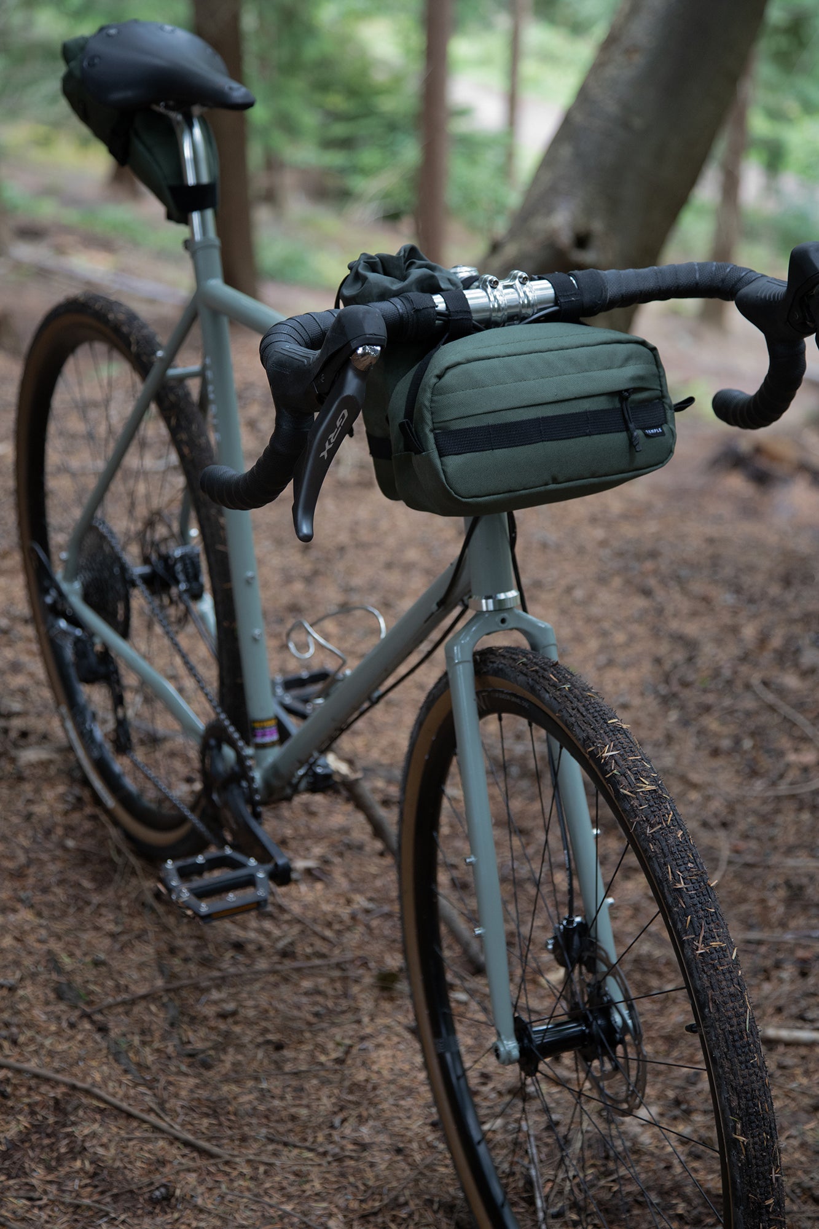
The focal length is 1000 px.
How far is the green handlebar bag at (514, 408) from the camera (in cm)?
125.6
